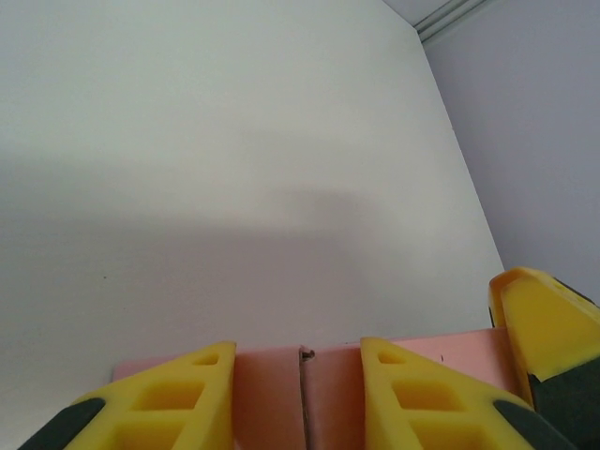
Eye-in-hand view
[INFO] the point at (168, 277) distance from lens: 16 centimeters
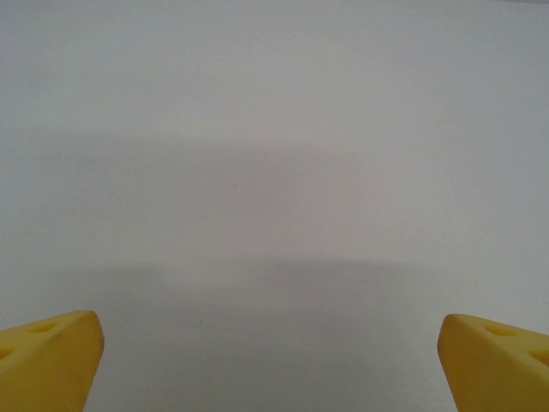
[INFO] the point at (386, 137) distance from lens: 22 centimeters
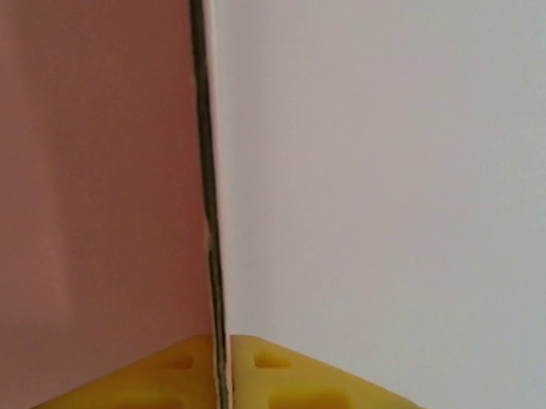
[INFO] the point at (170, 360) distance from lens: 8 centimeters
